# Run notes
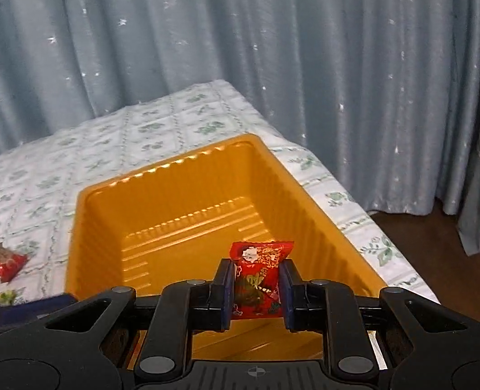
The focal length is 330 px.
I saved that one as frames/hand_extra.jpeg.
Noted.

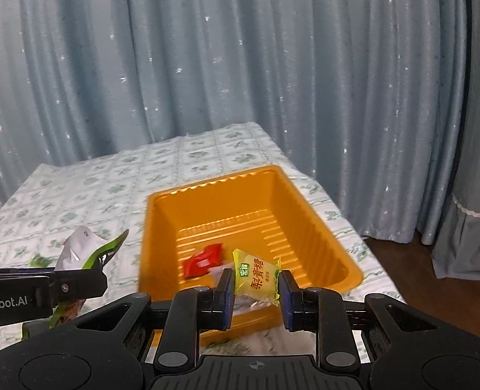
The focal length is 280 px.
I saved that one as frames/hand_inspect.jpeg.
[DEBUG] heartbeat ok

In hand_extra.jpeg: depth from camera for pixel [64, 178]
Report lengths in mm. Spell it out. five hundred thirty millimetres
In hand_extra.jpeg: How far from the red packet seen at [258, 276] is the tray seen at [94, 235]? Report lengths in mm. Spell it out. two hundred forty-one millimetres
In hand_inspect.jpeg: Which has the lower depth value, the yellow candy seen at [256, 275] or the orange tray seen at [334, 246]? the yellow candy
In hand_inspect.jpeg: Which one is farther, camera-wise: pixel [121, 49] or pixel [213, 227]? pixel [121, 49]
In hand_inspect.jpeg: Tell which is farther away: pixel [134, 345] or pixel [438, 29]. pixel [438, 29]
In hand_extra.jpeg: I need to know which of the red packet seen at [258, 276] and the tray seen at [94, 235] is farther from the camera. the tray
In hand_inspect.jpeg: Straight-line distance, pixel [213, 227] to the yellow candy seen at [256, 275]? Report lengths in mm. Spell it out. three hundred sixteen millimetres
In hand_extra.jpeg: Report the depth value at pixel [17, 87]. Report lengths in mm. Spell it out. seven hundred thirty-seven millimetres
